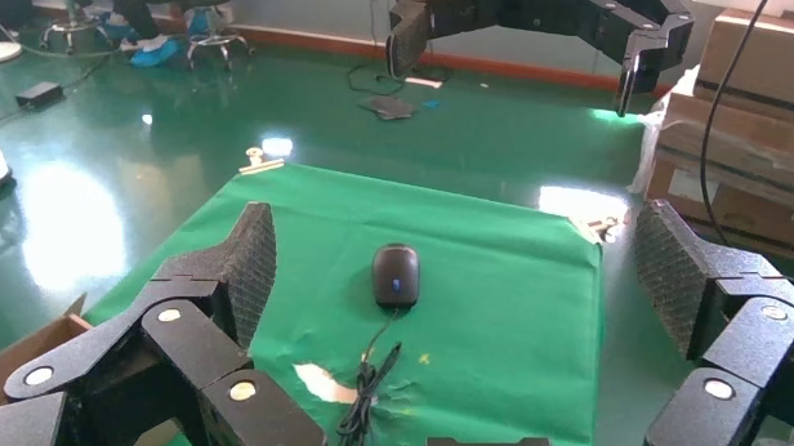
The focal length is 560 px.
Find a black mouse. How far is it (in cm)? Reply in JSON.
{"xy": [396, 276], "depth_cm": 69.2}
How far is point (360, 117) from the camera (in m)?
2.78
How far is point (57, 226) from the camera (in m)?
2.00
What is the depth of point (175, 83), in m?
3.08
